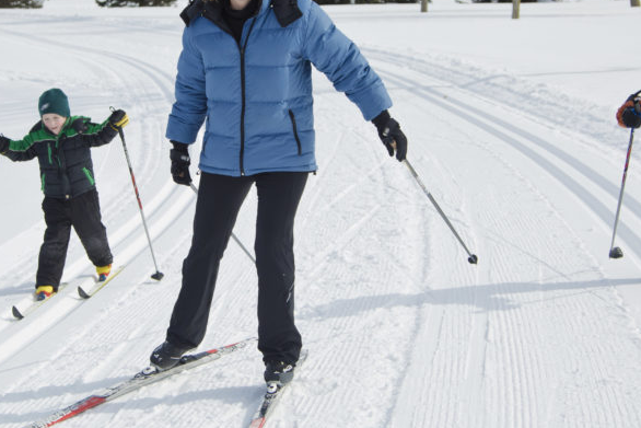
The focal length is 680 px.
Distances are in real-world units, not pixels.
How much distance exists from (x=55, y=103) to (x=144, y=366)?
1.74 m

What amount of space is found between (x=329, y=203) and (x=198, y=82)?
2.75 m

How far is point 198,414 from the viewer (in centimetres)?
303

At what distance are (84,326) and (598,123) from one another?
6.27 m

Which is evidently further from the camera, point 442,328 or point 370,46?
point 370,46

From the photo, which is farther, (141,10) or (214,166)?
(141,10)

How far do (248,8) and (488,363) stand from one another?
1980 mm

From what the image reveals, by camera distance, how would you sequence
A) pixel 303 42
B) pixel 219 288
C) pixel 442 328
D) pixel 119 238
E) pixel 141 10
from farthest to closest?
1. pixel 141 10
2. pixel 119 238
3. pixel 219 288
4. pixel 442 328
5. pixel 303 42

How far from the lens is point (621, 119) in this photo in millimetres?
3885

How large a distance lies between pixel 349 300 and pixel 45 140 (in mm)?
2078

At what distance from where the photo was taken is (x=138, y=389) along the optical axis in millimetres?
3206

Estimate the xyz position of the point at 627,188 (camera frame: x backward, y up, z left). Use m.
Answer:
(-5.64, 0.21, -2.62)

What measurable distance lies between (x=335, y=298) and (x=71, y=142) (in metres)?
1.86

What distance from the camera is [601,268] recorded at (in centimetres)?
420

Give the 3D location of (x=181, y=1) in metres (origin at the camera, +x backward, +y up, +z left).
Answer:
(-46.79, 14.79, 9.68)

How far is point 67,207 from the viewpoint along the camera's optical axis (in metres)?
4.35

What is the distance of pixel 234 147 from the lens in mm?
2896

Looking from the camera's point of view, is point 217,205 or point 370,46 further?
point 370,46

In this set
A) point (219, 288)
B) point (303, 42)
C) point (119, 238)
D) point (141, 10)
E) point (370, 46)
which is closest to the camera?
point (303, 42)

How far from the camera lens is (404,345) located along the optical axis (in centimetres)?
347

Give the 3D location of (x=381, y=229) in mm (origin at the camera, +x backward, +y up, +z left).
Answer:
(-5037, -108, -454)

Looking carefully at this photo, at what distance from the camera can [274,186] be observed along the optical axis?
2.91 metres

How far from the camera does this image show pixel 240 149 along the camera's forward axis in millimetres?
2891
